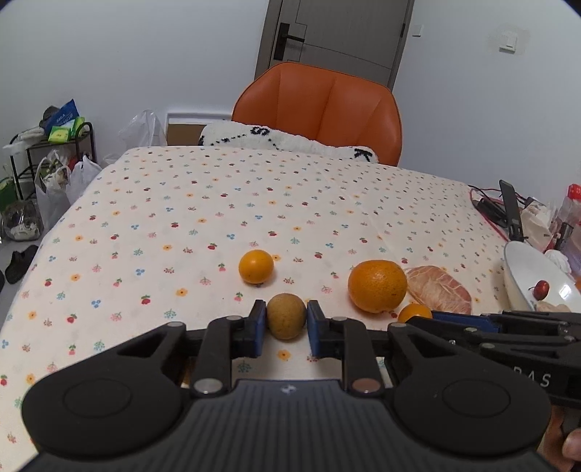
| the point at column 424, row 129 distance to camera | 1268 mm |
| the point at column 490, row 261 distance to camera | 285 mm |
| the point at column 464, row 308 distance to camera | 185 mm |
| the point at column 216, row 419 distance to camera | 47 mm |
